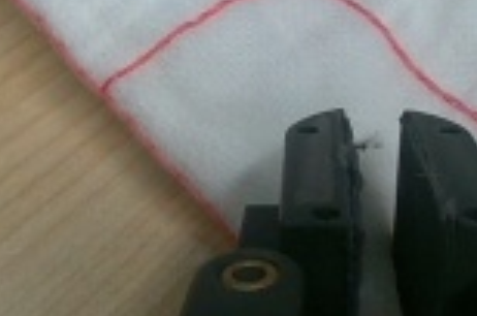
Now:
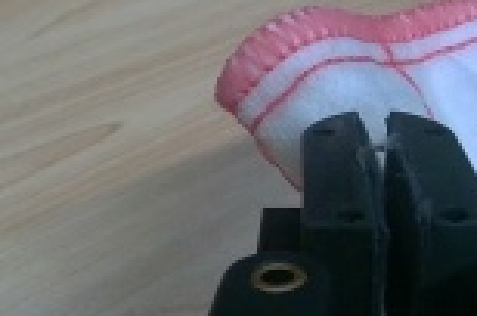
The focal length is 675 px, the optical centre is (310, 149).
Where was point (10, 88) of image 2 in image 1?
out of view
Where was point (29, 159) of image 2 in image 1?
out of view
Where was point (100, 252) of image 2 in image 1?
out of view
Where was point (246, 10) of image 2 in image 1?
out of view
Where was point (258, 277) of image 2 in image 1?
on the gripper
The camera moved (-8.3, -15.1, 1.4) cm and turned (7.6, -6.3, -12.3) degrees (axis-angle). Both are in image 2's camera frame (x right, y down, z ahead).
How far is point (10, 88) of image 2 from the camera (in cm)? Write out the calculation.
Match in image 1: out of view, so can't triangulate
Depth ≈ 20.9 cm
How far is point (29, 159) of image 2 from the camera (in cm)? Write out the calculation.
Match in image 1: out of view, so can't triangulate
Depth ≈ 19.5 cm
